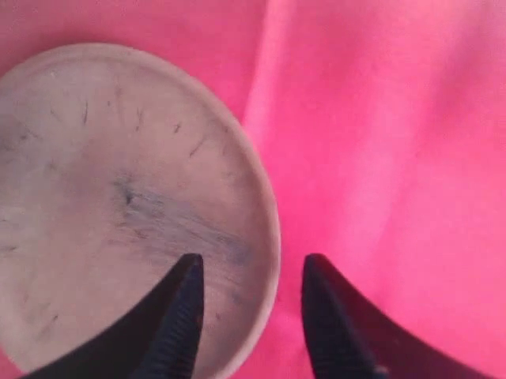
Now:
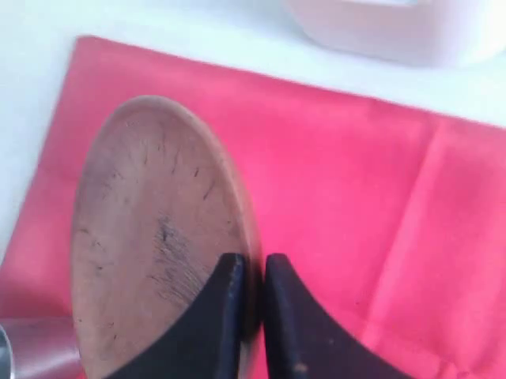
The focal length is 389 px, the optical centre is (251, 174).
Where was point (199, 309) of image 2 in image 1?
on the gripper
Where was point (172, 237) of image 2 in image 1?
moved
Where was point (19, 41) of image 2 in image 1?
out of view
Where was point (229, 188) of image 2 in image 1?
moved
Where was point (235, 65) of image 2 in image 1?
out of view
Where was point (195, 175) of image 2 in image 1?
moved
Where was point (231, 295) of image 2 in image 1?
on the gripper
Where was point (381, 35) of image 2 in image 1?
out of view
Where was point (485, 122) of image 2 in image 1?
out of view
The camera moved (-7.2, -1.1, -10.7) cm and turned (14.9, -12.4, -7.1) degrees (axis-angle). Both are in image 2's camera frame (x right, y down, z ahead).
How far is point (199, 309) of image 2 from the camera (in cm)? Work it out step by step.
In image 1: it moves with the camera, so can't triangulate
Depth ≈ 8.4 cm
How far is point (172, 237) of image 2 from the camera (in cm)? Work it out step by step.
In image 1: it moved, so can't triangulate
Depth ≈ 15.7 cm
